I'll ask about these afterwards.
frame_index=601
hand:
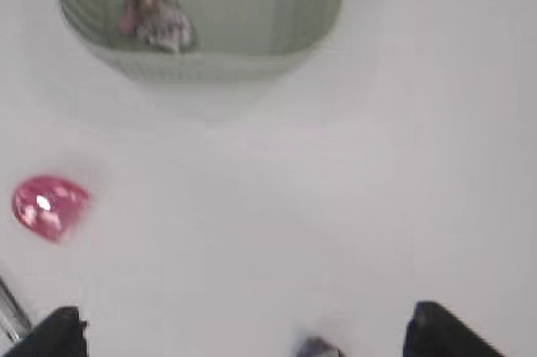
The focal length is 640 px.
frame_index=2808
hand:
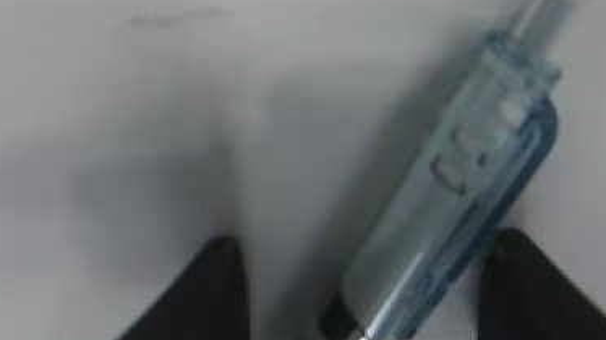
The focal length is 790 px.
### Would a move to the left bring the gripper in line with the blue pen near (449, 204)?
No.

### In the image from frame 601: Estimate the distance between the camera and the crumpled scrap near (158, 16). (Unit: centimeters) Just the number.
40.9

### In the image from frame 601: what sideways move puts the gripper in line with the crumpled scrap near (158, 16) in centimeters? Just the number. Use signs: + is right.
-4.8

